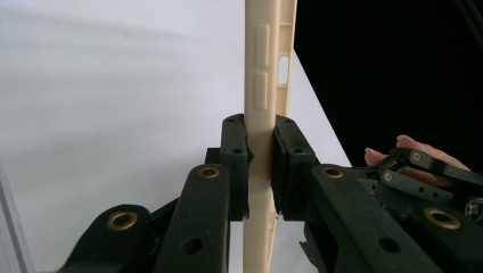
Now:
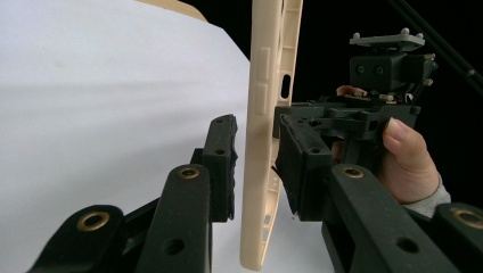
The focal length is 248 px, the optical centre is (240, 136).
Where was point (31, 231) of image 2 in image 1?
[101, 193]
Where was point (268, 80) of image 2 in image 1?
moved
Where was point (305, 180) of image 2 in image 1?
on the gripper
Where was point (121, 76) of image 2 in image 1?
[176, 53]
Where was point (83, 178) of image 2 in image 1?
[140, 151]
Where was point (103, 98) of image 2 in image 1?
[159, 75]
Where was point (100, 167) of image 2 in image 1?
[154, 143]
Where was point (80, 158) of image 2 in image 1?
[138, 133]
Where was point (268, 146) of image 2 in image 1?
moved
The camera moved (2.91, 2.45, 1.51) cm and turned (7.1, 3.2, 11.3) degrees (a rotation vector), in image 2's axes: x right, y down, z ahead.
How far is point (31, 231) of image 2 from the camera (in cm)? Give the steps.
Same point in image 1: (101, 193)
Lens distortion: small
With the camera's turn undone = (101, 193) rotated by (-7.1, -3.2, -11.3) degrees = (94, 259)
Parallax in x = 94 - 31 = 63 px
Pixels from centre = 94 - 240 = -146 px
Depth = (focal length × move right - pixels from centre × move ahead) / parallax = (248 × 2.91 - (-146) × 1.51) / 63 = (721.68 - (-220.46)) / 63 = 942.14 / 63 = 15.0 cm
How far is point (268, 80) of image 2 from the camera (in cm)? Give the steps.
Same point in image 1: it moved, so can't triangulate
Depth by eye ≈ 9.3 cm
